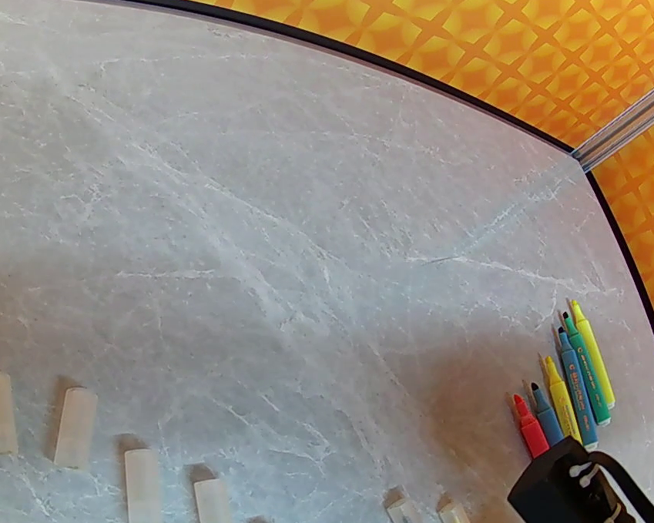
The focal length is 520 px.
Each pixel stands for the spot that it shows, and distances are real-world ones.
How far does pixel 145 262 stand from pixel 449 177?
0.320 meters

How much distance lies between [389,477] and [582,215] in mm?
543

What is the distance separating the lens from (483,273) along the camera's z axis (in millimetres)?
442

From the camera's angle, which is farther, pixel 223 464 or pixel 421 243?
pixel 421 243

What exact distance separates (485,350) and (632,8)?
1.740 feet

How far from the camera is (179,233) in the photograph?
11.42 inches

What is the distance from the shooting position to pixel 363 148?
433 mm

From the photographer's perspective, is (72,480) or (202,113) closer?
(72,480)

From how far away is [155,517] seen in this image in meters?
0.206

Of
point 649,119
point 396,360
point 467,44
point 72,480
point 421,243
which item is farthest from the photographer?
point 649,119

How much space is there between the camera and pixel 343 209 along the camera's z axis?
1.238 feet

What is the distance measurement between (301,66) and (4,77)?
261mm

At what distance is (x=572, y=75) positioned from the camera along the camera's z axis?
0.649 meters

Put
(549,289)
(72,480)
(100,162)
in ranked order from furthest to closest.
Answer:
1. (549,289)
2. (100,162)
3. (72,480)

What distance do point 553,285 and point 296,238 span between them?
318mm

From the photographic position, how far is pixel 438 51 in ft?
1.872

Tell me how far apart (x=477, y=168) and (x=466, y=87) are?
16.7 cm

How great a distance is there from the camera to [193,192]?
0.310m

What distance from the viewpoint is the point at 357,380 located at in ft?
1.013

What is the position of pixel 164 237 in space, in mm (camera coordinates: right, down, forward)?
(-91, -14, 283)

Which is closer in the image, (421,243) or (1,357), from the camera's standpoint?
(1,357)

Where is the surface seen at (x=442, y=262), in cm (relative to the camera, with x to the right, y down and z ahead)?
(9.4, 0.0, 41.3)

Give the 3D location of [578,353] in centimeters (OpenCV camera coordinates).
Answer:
(25.4, 8.5, 46.6)
